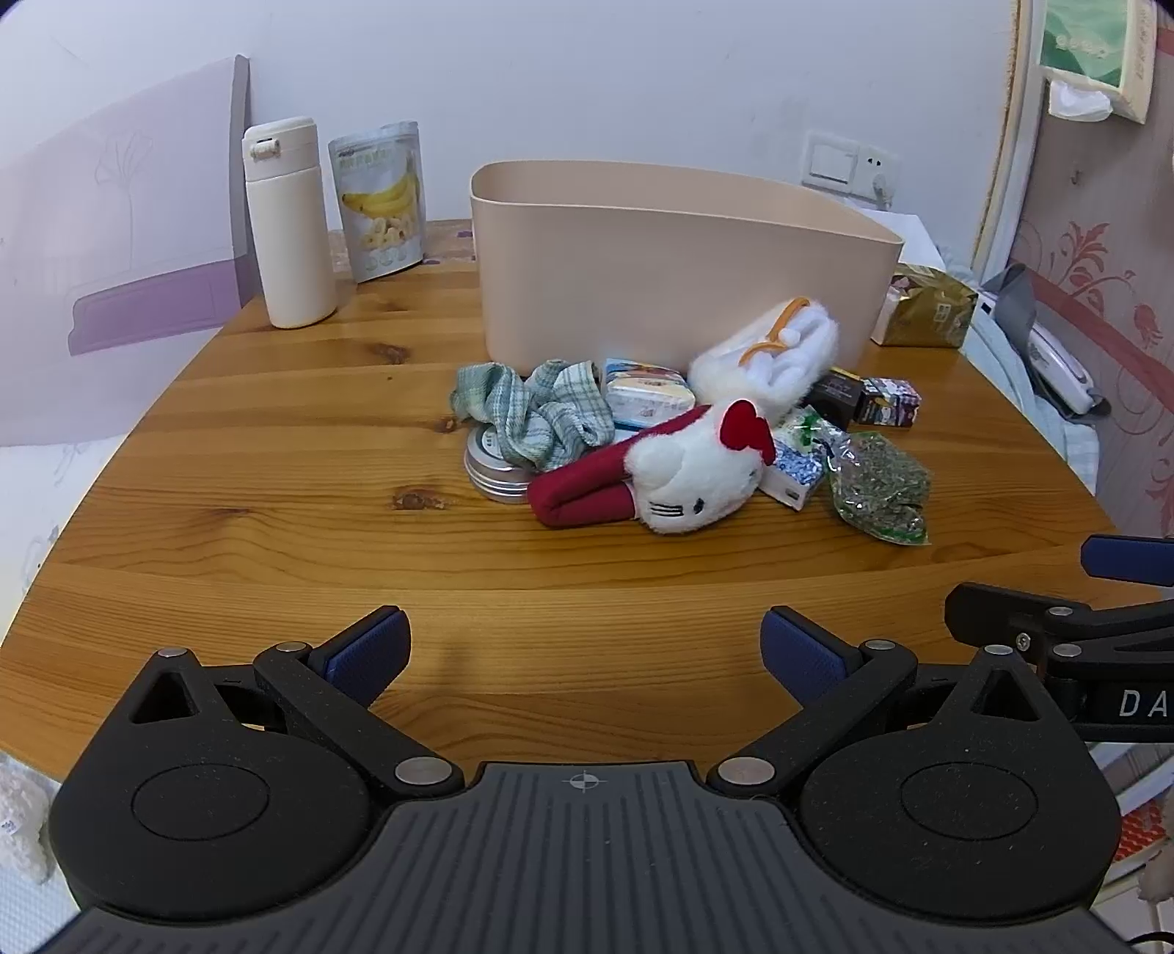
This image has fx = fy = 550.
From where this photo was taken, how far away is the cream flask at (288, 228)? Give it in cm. The cream flask at (288, 228) sits about 35.0 cm away.
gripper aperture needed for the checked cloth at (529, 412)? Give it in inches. 3.1 in
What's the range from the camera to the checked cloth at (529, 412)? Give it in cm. Around 25.1 cm.
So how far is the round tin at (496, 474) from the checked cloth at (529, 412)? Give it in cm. Approximately 3.3 cm.
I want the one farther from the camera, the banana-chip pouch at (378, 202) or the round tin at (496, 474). The banana-chip pouch lies farther out.
